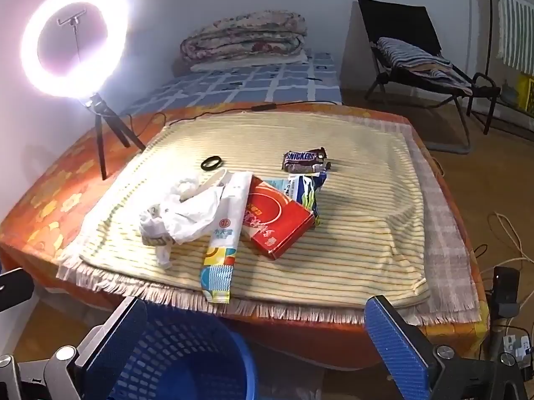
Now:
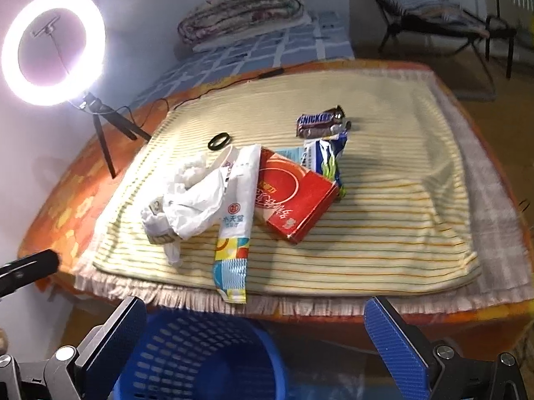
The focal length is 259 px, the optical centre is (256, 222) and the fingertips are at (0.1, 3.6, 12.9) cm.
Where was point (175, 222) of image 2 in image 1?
[172, 227]
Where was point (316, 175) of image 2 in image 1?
[297, 204]
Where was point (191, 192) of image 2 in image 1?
[186, 204]
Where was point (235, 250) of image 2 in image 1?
[223, 258]
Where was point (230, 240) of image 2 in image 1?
[219, 249]
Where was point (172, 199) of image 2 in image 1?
[168, 208]
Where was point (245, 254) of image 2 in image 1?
[232, 262]
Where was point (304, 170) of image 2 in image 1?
[287, 199]
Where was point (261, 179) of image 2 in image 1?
[250, 201]
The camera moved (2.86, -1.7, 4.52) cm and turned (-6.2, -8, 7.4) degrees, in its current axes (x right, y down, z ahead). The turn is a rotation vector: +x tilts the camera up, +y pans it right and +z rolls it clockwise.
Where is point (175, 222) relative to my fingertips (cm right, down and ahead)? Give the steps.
In image 1: (172, 227)
Lens distortion: small
Corrected for the turn = (172, 227) rotated by (6.2, 8, -7.4) degrees = (210, 207)
Shift in x = 210 - 175 = 35 px
Pixels from centre = 210 - 256 = -46 px
Depth = (focal length * move right - pixels from centre * move ahead) / shift = (259 * 2.86 - (-46) * 4.52) / 35 = (740.74 - (-207.92)) / 35 = 948.66 / 35 = 27.1 cm
Right of the camera ≈ -8.7 cm
Down from the camera ≈ 0.0 cm
Offset = (right, down, depth) - fingertips = (-8.7, 0.0, 27.1) - (0.1, 3.6, 12.9) = (-8.8, -3.6, 14.2) cm
Is that point where the fingertips would close? no
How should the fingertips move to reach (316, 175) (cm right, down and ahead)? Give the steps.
In image 1: (297, 204)
Lens distortion: small
Corrected for the turn = (297, 204) rotated by (6.2, 8, -7.4) degrees = (331, 167)
Shift in x = 331 - 316 = 15 px
Pixels from centre = 331 - 256 = 75 px
Depth = (focal length * move right - pixels from centre * move ahead) / shift = (259 * 2.86 - 75 * 4.52) / 15 = (740.74 - 339) / 15 = 401.74 / 15 = 26.8 cm
Right of the camera ≈ 6.4 cm
Down from the camera ≈ -5.0 cm
Offset = (right, down, depth) - fingertips = (6.4, -5.0, 26.8) - (0.1, 3.6, 12.9) = (6.3, -8.6, 13.9) cm
Is that point where the fingertips would close? no
